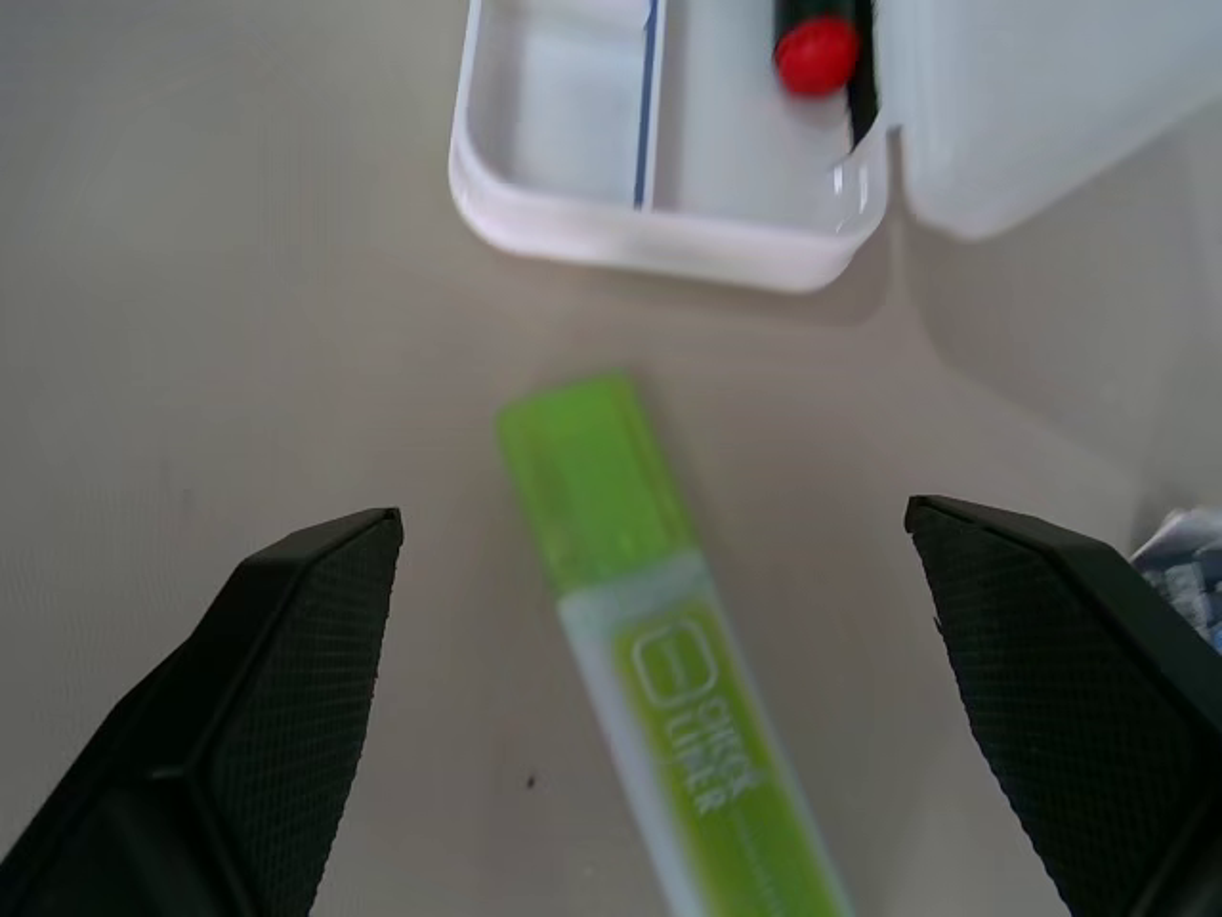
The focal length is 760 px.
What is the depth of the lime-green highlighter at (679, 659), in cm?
13.3
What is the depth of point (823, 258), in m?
0.156
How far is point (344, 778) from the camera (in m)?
0.079
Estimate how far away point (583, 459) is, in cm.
13.9
